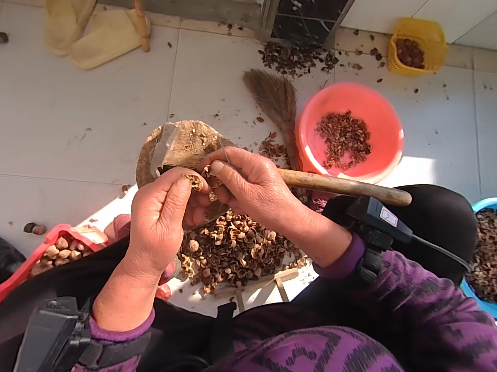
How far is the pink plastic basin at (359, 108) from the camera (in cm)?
76.8
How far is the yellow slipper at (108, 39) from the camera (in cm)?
73.2
